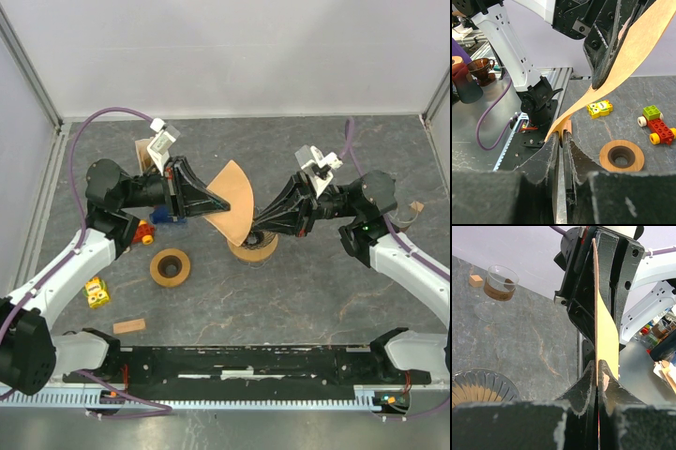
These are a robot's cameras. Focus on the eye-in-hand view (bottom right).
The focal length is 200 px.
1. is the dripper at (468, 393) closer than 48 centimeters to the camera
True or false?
true
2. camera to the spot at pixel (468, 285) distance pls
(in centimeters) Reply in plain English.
About 65.2 centimeters from the camera.
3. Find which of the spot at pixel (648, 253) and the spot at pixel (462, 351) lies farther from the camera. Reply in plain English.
The spot at pixel (462, 351), by depth.
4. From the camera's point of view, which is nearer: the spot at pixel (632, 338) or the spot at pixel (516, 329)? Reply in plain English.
The spot at pixel (516, 329).
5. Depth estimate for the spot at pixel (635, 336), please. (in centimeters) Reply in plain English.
About 91.1 centimeters from the camera.
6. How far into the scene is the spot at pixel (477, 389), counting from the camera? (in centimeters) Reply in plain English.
Roughly 32.0 centimeters from the viewpoint.
